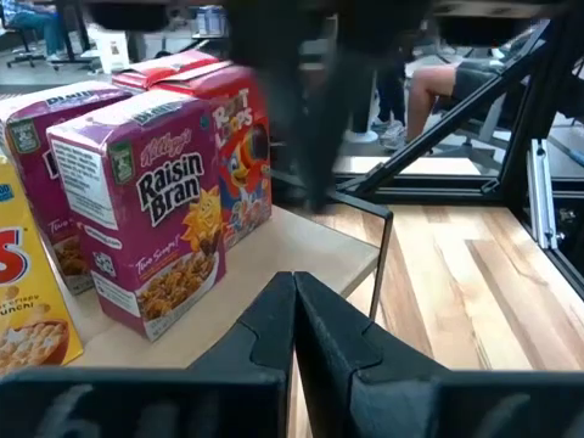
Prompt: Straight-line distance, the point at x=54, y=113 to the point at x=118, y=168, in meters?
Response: 0.065 meters

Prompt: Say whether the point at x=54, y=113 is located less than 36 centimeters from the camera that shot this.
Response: Yes

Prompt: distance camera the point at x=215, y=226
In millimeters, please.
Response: 249 millimeters

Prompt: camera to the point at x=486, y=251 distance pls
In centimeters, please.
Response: 54.5 centimeters

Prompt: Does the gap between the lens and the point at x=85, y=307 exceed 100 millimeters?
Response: Yes

